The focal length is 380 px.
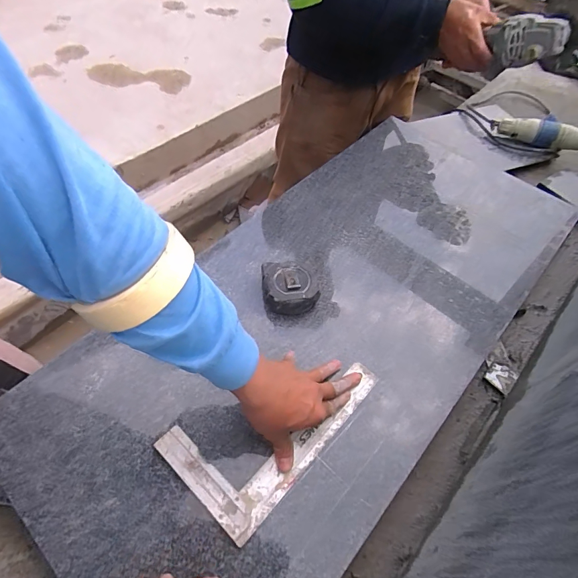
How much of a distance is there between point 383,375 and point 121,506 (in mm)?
350

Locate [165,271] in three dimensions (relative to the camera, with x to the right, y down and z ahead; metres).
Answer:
(-0.085, -0.012, 0.263)

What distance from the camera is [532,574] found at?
0.231m

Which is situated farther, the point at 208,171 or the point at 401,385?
the point at 208,171

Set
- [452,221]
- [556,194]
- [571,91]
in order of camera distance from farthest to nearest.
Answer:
1. [571,91]
2. [556,194]
3. [452,221]

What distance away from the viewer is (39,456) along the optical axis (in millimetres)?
445

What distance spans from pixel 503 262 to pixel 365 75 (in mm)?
596

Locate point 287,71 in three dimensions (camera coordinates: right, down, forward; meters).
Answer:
(-0.004, -0.583, 1.022)

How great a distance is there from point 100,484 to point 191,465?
0.105 m

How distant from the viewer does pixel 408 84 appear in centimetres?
102.6

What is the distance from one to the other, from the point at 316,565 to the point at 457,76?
8.722ft

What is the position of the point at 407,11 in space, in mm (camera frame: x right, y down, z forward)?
(226, -531, 730)

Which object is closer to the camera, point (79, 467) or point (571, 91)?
point (79, 467)

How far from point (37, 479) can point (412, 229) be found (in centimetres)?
64.4

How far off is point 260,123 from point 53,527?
2020 millimetres

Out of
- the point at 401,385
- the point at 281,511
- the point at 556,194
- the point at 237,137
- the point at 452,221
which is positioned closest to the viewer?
the point at 281,511

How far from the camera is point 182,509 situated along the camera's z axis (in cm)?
42.0

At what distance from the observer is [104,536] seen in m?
0.404

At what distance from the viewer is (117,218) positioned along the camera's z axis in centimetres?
23.3

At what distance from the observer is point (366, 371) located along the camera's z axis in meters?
0.519

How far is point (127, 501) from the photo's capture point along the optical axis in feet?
1.388

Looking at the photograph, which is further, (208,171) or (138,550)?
(208,171)

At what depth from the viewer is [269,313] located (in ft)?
1.869
